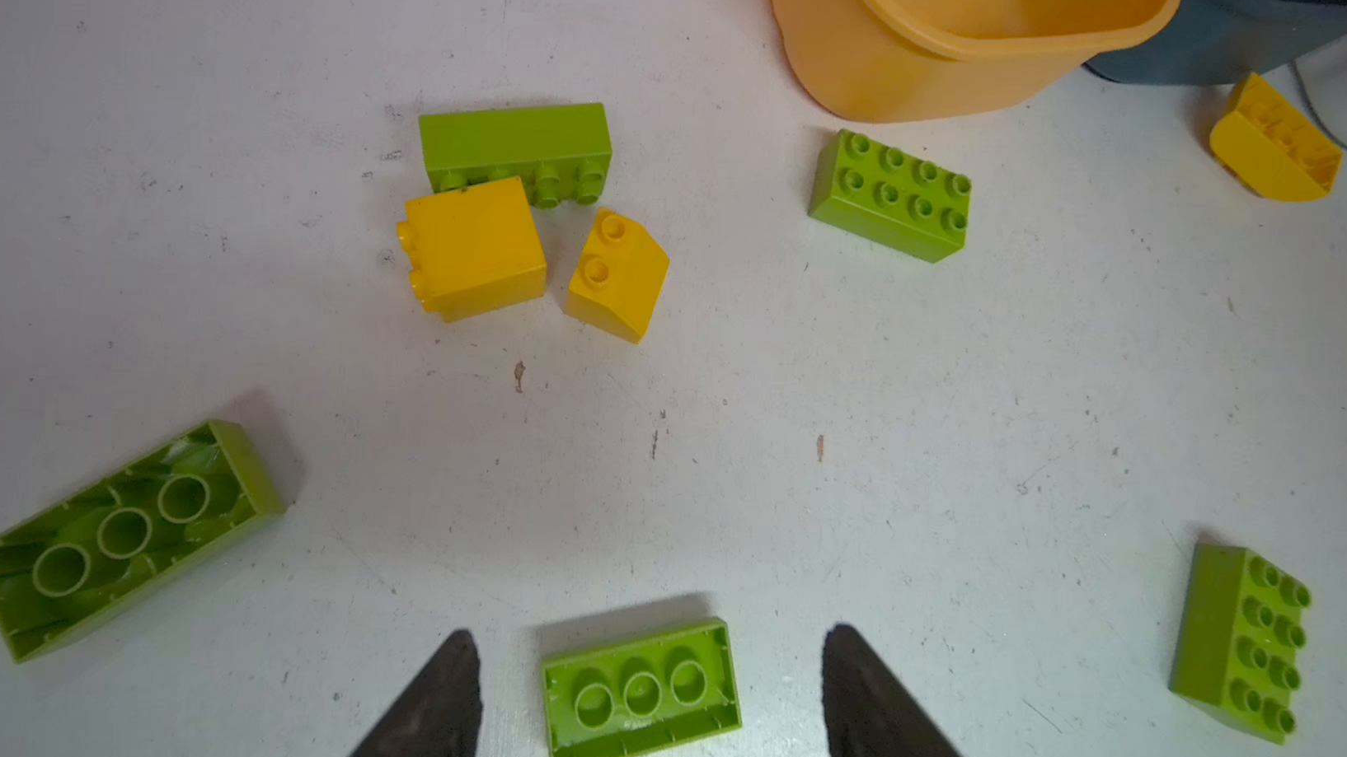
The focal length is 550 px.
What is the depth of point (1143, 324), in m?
0.271
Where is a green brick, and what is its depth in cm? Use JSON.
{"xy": [883, 193], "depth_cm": 22.7}
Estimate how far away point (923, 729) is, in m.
0.070
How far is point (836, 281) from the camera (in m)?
0.241
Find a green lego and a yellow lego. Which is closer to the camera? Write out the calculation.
Green lego: pixel (64, 572), depth ~ 15.3 cm
Yellow lego: pixel (466, 235), depth ~ 18.1 cm
Depths: 15.3 < 18.1
Closer: green lego
